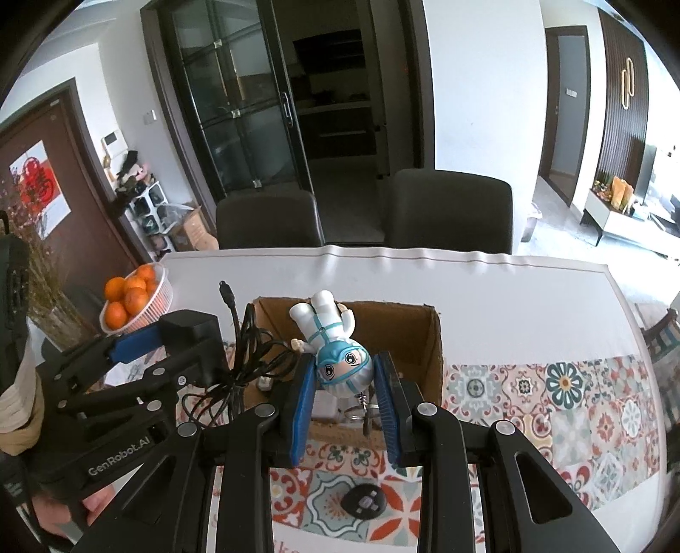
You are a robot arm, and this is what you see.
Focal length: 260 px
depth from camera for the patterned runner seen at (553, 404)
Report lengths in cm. 29.7
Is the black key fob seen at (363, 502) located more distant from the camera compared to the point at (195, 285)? No
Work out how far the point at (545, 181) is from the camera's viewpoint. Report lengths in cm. 235.7
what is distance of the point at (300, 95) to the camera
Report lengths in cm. 255.0
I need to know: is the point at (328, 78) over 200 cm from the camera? Yes
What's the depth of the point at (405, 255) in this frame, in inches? 23.1
